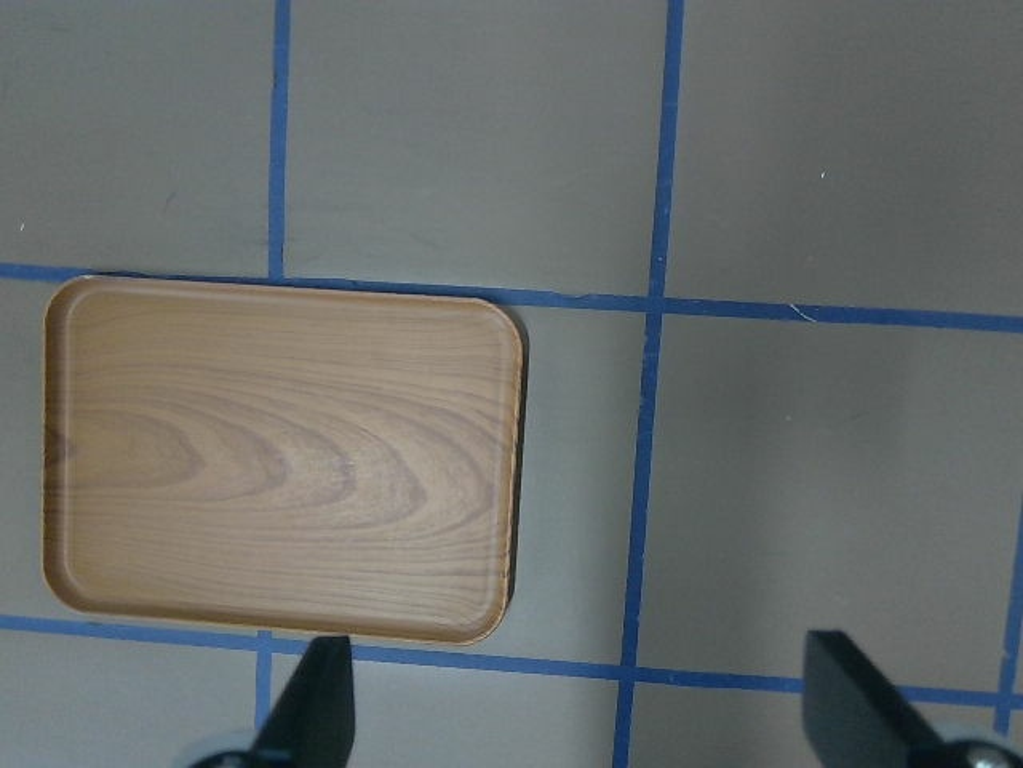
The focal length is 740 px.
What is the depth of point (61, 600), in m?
0.50
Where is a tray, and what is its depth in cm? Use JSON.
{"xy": [282, 455], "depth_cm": 48.8}
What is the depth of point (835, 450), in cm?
47.2
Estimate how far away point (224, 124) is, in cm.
47.4
